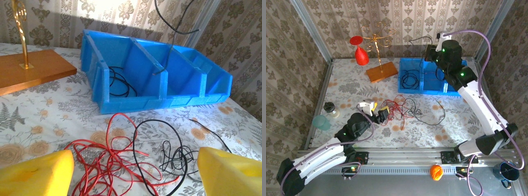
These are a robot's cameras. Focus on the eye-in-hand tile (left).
how far ahead along the gripper direction is the blue bin at (123, 104)
0.234 meters
In which lateral direction, left or right, does the blue bin at (123, 104) sit relative to the gripper?
left
